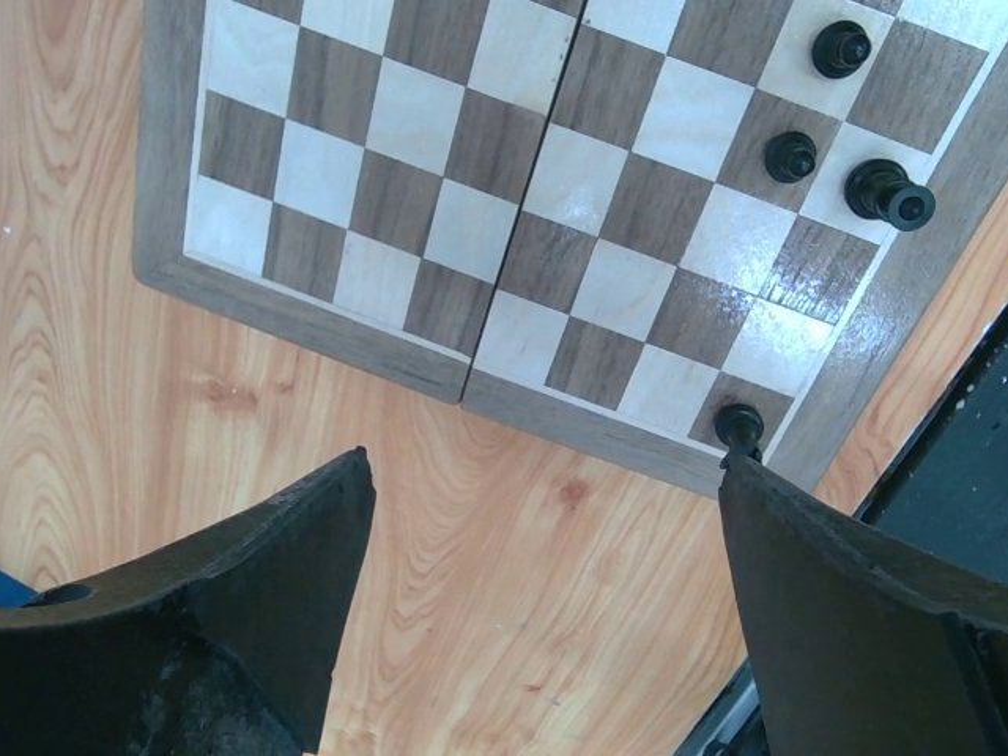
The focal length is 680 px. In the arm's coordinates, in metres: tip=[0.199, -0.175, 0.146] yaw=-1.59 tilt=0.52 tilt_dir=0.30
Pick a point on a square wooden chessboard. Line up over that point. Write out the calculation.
Square wooden chessboard: pixel (459, 189)
Where the gripper would land: (601, 315)
Gap right in the image ≈ -0.051 m
Gap up in the image ≈ 0.043 m
Image right, in the arm's axes = (cos(yaw), sin(yaw)) = (cos(-1.59), sin(-1.59)) = (-0.019, -1.000)
Image up, in the arm's axes = (-sin(yaw), cos(yaw)) = (1.000, -0.019)
Move = gap right · image right + gap up · image up = -0.051 · (-0.019, -1.000) + 0.043 · (1.000, -0.019) = (0.044, 0.050) m
Target = tip + move = (0.199, -0.175) + (0.044, 0.050) = (0.243, -0.125) m
Distance to move = √(0.044² + 0.050²) = 0.067 m
Lined up before the move (within 0.02 m)? 0.067 ≥ 0.02, so no
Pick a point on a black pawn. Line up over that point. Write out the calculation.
Black pawn: pixel (843, 46)
Where the gripper would land: (601, 315)
Gap right in the image ≈ 0.069 m
Gap up in the image ≈ 0.089 m
Image right, in the arm's axes = (cos(yaw), sin(yaw)) = (cos(-1.59), sin(-1.59)) = (-0.019, -1.000)
Image up, in the arm's axes = (-sin(yaw), cos(yaw)) = (1.000, -0.019)
Move = gap right · image right + gap up · image up = 0.069 · (-0.019, -1.000) + 0.089 · (1.000, -0.019) = (0.088, -0.071) m
Target = tip + move = (0.199, -0.175) + (0.088, -0.071) = (0.287, -0.246) m
Distance to move = √(0.088² + (-0.071)²) = 0.113 m
Lined up before the move (within 0.02 m)? 0.113 ≥ 0.02, so no
